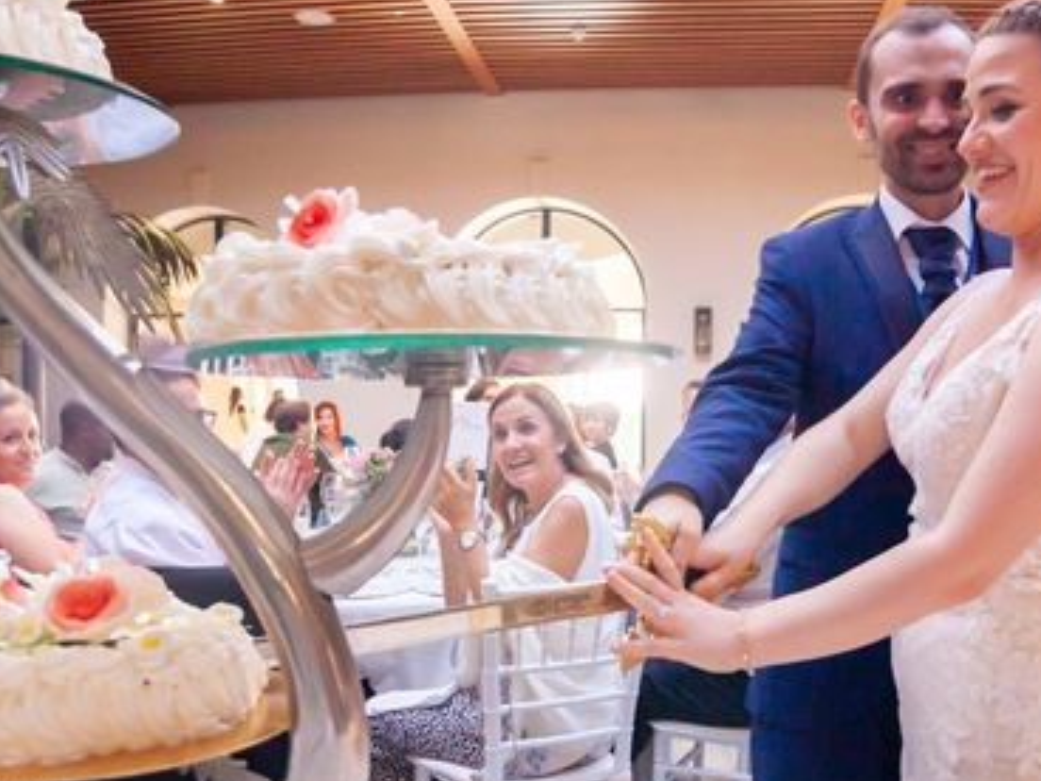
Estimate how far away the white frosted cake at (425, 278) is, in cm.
78.8
